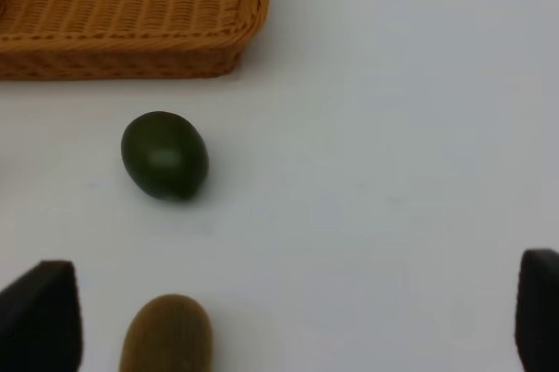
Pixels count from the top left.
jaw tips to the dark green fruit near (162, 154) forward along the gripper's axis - 29.2cm
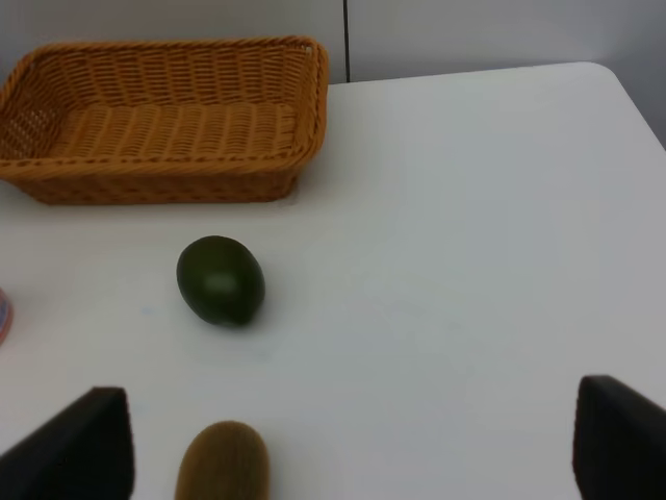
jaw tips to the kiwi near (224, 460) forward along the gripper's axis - 18.1cm
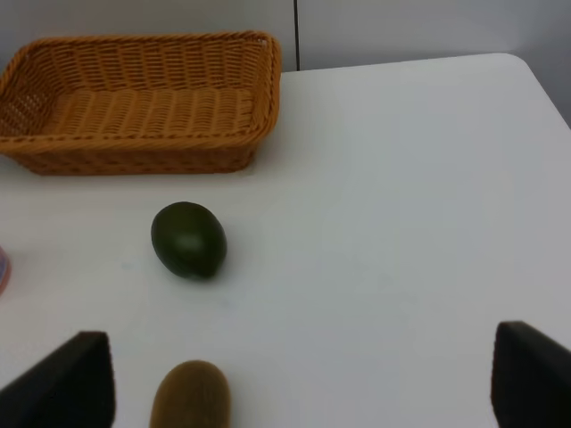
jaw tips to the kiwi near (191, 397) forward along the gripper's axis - 17.9cm
